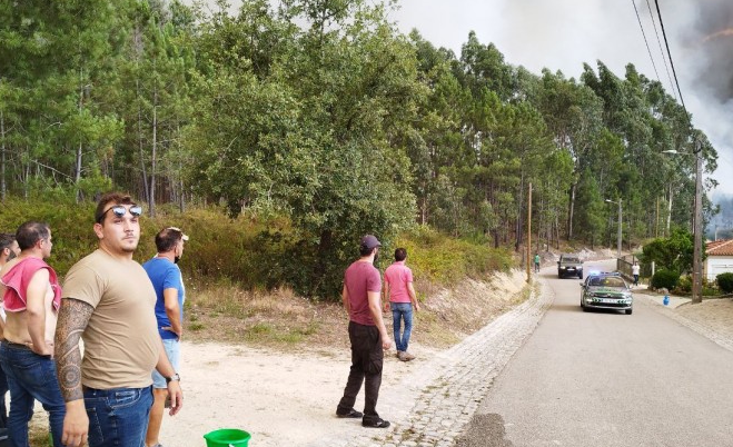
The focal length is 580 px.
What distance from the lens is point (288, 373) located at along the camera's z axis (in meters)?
8.90

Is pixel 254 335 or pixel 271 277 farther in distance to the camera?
pixel 271 277

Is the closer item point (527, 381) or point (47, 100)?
point (527, 381)

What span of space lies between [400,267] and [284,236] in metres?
6.29

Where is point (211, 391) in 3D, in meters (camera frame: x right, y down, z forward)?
(-2.06, 2.24, 7.56)

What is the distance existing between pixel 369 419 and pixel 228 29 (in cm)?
1154

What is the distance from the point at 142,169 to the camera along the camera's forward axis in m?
32.6

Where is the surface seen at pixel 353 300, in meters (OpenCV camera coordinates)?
(-0.16, 0.89, 6.61)

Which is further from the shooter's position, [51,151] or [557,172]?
[557,172]

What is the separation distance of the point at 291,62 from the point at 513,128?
47.4 meters

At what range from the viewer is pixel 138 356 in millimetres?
3023

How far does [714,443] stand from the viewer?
6.33 metres

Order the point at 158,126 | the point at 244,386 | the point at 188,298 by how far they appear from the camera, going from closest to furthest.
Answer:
the point at 244,386, the point at 188,298, the point at 158,126

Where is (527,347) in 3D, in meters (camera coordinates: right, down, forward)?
(3.60, 2.78, 13.02)

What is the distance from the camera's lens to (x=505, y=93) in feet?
264

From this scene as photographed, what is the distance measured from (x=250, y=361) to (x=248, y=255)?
646cm

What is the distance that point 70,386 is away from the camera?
2762 millimetres

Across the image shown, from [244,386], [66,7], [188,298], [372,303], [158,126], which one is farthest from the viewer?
[158,126]

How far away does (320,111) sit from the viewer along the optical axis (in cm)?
1389

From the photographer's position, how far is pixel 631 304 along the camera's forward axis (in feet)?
70.6

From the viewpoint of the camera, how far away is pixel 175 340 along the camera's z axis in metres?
5.26

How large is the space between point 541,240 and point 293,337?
71.2 m

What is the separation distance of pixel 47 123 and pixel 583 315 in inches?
773
